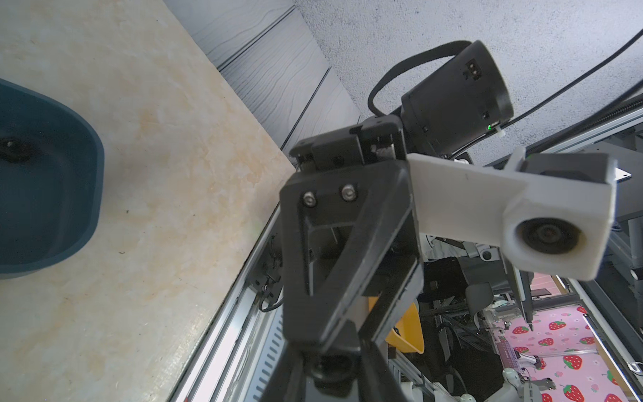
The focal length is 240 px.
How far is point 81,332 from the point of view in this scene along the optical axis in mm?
237

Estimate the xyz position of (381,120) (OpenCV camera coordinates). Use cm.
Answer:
(3.2, -3.9, 12.7)

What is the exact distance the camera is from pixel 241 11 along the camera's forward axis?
558 millimetres

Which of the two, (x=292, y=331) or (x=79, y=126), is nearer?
(x=292, y=331)

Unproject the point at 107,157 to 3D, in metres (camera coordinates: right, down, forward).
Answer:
(-0.278, -0.053, 0.317)

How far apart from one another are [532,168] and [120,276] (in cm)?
38.2

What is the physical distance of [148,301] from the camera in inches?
11.45

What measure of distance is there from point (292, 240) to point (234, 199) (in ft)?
1.269

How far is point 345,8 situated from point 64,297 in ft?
2.124

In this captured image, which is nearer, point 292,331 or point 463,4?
point 292,331

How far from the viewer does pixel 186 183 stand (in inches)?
15.42

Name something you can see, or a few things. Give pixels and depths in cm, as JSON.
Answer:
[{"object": "black nut", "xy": [331, 370], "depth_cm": 8.1}]

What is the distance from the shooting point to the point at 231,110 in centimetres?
54.9

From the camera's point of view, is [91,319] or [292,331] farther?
[91,319]

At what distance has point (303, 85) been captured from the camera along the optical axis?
645 millimetres

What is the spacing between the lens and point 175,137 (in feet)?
1.345

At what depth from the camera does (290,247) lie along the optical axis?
0.102m

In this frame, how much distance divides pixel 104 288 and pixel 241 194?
0.249 m
